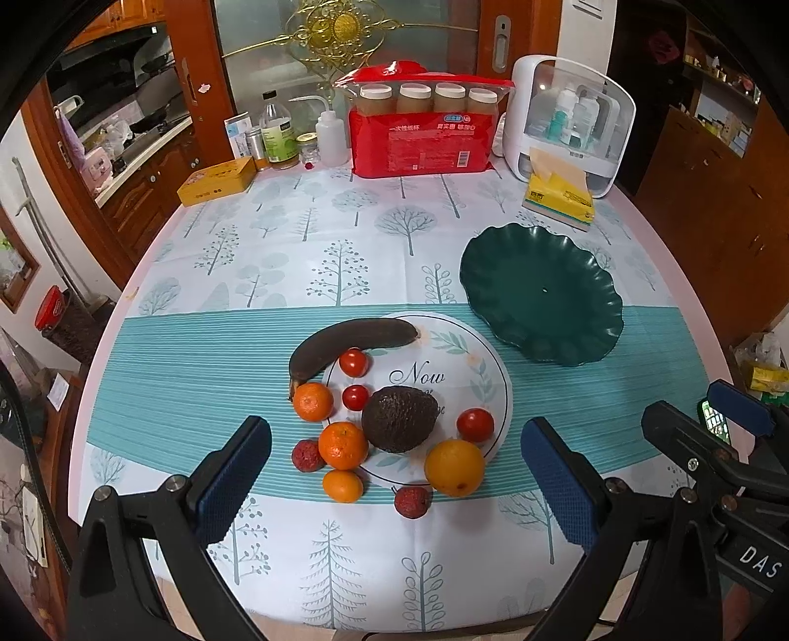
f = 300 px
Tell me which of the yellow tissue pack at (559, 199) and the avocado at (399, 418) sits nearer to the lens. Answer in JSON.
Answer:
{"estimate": "avocado"}
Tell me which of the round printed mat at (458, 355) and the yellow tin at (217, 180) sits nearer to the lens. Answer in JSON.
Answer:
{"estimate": "round printed mat"}
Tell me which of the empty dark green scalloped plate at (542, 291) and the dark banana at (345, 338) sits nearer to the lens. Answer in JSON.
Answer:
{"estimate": "dark banana"}
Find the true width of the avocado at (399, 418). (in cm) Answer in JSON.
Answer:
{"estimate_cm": 6.1}
